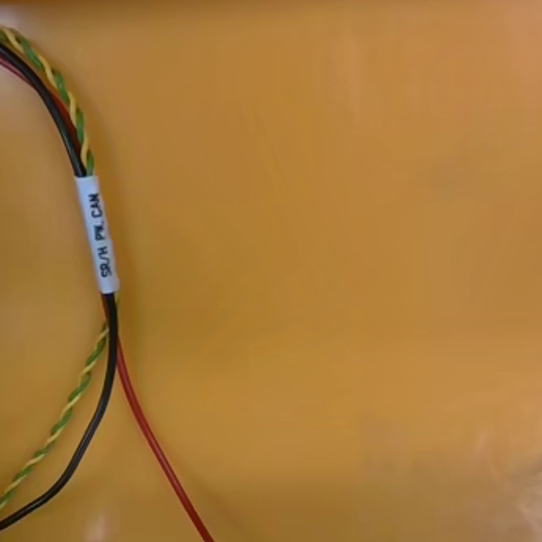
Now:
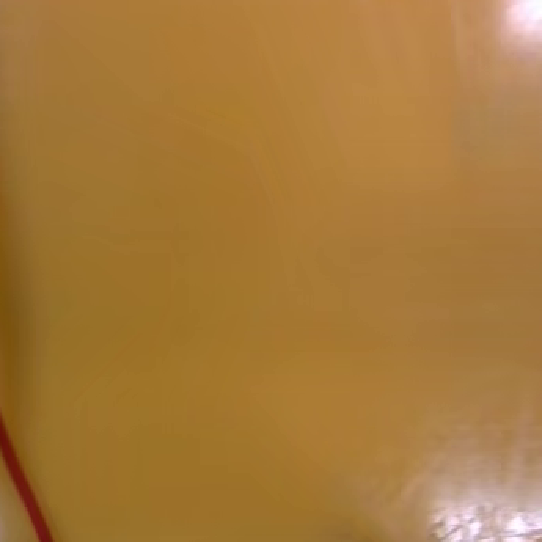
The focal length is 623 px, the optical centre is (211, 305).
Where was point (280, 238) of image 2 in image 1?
[308, 260]
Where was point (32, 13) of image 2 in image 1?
[146, 133]
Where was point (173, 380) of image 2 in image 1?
[244, 357]
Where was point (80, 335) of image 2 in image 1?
[182, 330]
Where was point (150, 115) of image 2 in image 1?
[220, 189]
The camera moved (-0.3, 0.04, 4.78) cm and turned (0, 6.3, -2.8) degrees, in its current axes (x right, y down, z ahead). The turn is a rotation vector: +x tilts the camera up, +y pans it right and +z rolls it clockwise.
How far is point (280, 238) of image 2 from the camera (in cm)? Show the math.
In image 1: (308, 260)
Lens distortion: small
Corrected for the turn = (308, 260) rotated by (0, -6.3, 2.8) degrees = (241, 264)
Shift in x = 241 - 280 = -39 px
Pixels from centre = 241 - 211 = 30 px
Depth = (focal length * move right - pixels from centre * move ahead) / shift = (623 * (-0.3) - 30 * 4.78) / (-39) = (-186.9 - 143.4) / (-39) = -330.3 / (-39) = 8.5 cm
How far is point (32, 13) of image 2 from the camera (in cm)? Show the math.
In image 1: (146, 133)
Lens distortion: small
Corrected for the turn = (146, 133) rotated by (0, -6.3, 2.8) degrees = (84, 125)
Shift in y = 125 - 13 = 112 px
Pixels from centre = 125 - 305 = -180 px
Depth = (focal length * move down - pixels from centre * move ahead) / shift = (623 * 0.04 - (-180) * 4.78) / 112 = (24.92 - (-860.4)) / 112 = 885.32 / 112 = 7.9 cm
